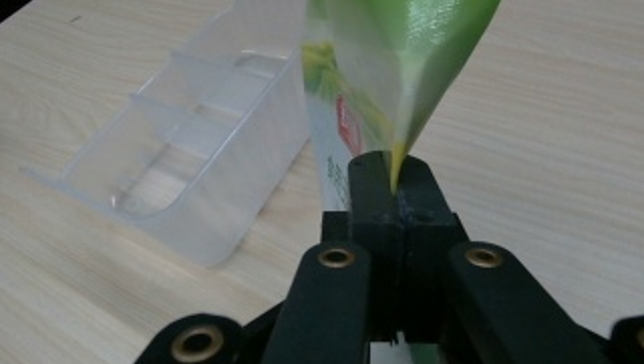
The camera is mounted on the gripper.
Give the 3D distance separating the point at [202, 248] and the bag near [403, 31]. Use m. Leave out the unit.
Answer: 0.232
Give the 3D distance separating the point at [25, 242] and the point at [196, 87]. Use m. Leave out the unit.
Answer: 0.185
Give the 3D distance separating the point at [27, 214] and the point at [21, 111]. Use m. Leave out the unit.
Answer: 0.146
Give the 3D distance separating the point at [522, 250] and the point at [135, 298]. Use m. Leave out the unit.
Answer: 0.264
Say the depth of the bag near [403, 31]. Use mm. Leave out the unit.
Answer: 86
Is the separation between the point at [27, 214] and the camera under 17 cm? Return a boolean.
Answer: false
